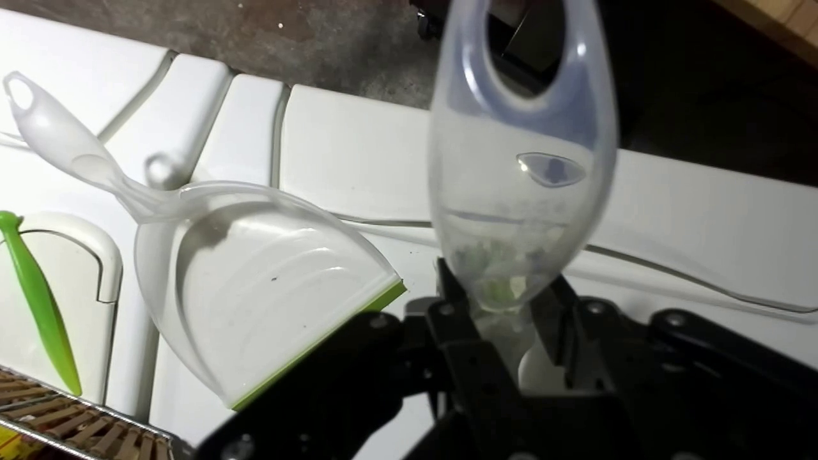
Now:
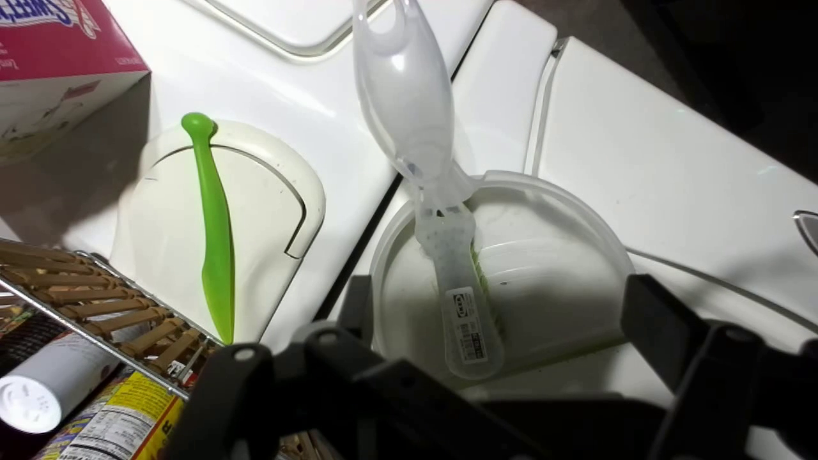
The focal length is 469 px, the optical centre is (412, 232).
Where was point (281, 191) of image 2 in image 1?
[77, 251]
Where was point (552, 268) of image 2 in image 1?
[309, 253]
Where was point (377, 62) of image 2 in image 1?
[26, 123]
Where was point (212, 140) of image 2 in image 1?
[20, 228]
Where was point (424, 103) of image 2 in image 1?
[68, 141]
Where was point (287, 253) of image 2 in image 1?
[99, 300]
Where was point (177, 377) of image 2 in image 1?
out of view
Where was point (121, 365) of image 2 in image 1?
out of view
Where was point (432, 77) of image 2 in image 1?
[66, 124]
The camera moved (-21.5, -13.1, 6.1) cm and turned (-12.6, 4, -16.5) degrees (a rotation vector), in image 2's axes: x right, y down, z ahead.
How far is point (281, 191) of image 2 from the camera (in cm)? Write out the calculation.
In image 1: (77, 251)
Lens distortion: small
Corrected for the turn = (77, 251) rotated by (12.6, -4, 16.5) degrees = (35, 35)
Disparity in x = 35 - 281 = -246 px
Pixels from centre = 35 - 412 = -377 px
Depth = (focal length · move right - pixels from centre · move ahead) / disparity = (469 · (-21.5) - (-377) · 6.1) / (-246) = (-10083.5 - (-2299.7)) / (-246) = -7783.8 / (-246) = 31.6 cm
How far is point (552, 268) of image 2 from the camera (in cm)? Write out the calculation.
In image 1: (309, 253)
Lens distortion: small
Corrected for the turn = (309, 253) rotated by (12.6, -4, 16.5) degrees = (285, 113)
Disparity in x = 285 - 552 = -267 px
Pixels from centre = 285 - 412 = -127 px
Depth = (focal length · move right - pixels from centre · move ahead) / disparity = (469 · (-21.5) - (-127) · 6.1) / (-267) = (-10083.5 - (-774.7)) / (-267) = -9308.8 / (-267) = 34.9 cm
